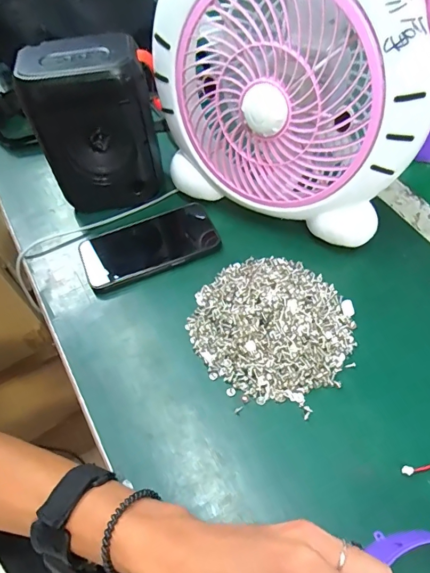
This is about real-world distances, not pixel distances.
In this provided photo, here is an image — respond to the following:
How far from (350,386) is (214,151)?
10.55 inches

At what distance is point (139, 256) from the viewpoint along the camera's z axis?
57.9cm

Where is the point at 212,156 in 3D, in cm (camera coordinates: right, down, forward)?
(-0.2, -13.0, 44.8)

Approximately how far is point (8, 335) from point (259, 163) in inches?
15.38

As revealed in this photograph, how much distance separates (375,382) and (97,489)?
0.830 ft

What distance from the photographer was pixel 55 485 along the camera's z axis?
0.954 ft

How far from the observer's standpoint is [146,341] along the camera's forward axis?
40.3 centimetres

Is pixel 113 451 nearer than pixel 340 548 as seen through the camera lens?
No

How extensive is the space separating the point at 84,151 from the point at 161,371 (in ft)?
0.83

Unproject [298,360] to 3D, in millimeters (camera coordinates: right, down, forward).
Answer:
(76, 70, 365)

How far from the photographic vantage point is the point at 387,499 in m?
0.30

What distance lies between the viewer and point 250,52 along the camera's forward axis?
361mm

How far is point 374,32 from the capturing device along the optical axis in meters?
0.32

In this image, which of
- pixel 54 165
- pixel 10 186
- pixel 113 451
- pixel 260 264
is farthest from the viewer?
pixel 10 186

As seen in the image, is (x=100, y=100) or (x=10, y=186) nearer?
(x=100, y=100)

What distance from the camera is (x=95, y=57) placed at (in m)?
0.43

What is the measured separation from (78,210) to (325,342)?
33.0 centimetres

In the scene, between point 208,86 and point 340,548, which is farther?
point 208,86

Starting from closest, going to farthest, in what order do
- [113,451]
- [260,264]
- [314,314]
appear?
[113,451] < [314,314] < [260,264]

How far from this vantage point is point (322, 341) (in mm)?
376

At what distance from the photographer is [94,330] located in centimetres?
41.7

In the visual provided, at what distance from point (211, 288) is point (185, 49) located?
21.3 centimetres

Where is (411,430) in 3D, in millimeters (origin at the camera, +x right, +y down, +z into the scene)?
(166, 123, 331)
